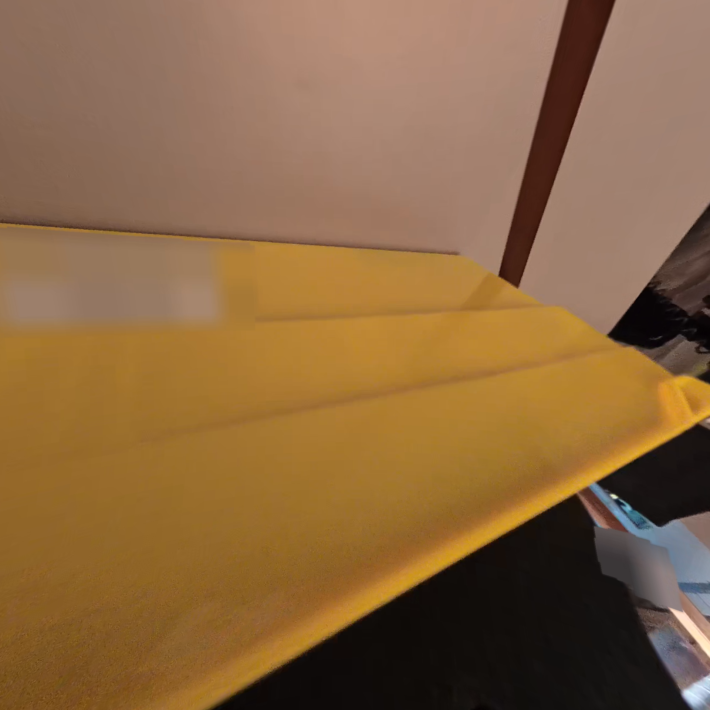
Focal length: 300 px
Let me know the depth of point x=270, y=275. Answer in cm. 8 cm.
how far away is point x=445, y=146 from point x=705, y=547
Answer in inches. 293 in.
